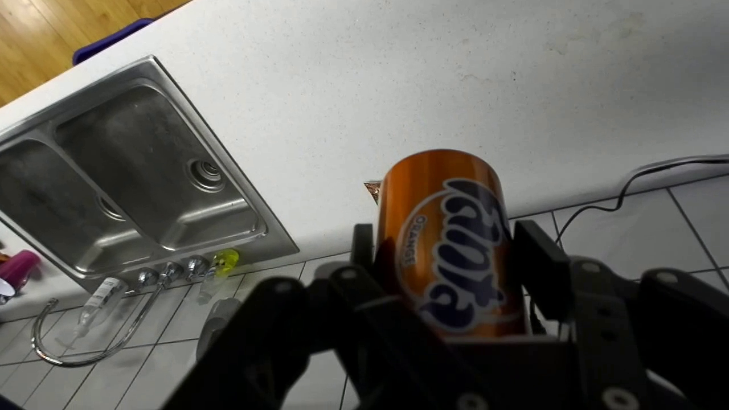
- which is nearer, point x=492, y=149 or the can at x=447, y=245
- The can at x=447, y=245
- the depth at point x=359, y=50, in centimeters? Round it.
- 70cm
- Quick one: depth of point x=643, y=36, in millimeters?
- 610mm
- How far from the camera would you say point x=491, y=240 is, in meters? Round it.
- 0.15m
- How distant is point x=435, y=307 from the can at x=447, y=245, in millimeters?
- 23mm
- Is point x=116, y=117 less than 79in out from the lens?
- Yes
